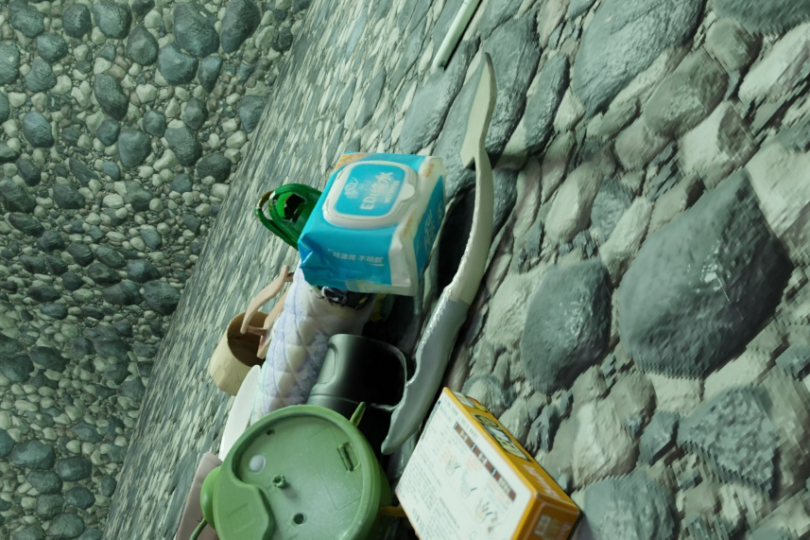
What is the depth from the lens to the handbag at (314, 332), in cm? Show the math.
Edge pixels: (307, 281), (252, 422)
Real size across the view ≈ 13.6 cm
Size in the image = √((307 − 252)² + (422 − 281)²) = 151 px
Focal length ≈ 870 px
Distance from the camera = focal length × real size ÷ size in the image = 870 × 13.6 ÷ 151 = 78.4 cm
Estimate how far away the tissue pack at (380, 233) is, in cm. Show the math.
Edge pixels: (303, 227), (441, 226)
Real size across the view ≈ 10.8 cm
Size in the image = √((441 − 303)² + (227 − 226)²) = 138 px
Distance from the camera = focal length × real size ÷ size in the image = 870 × 10.8 ÷ 138 = 68.1 cm
